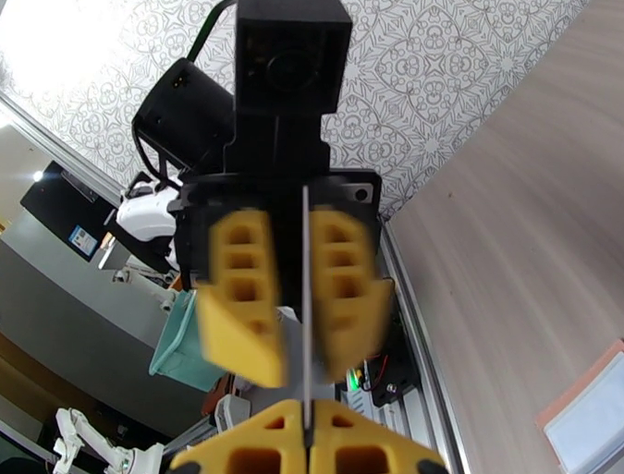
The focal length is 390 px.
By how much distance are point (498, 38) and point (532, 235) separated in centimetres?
43.4

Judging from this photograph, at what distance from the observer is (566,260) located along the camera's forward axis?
34.0 centimetres

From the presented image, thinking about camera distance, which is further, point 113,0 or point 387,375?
point 113,0

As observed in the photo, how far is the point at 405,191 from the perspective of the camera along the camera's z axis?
758 millimetres

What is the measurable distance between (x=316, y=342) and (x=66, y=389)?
2721 millimetres

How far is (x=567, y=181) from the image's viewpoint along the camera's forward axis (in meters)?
0.386

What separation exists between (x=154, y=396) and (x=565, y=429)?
7.173 ft

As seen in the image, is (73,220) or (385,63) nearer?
(385,63)

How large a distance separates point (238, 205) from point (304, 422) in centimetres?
10.8

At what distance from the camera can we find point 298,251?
18.3 centimetres

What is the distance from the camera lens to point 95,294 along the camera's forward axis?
1.680 m

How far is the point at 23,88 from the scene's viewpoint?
600 mm

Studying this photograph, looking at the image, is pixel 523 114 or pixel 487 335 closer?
pixel 487 335

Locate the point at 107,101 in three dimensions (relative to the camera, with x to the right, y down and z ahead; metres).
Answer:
(-0.396, -0.259, 0.639)

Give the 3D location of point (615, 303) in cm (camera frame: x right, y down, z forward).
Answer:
(27.5, 6.3, 26.3)

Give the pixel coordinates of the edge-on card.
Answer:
(304, 245)

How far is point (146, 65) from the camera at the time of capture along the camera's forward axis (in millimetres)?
612

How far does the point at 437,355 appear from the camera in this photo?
0.427 m
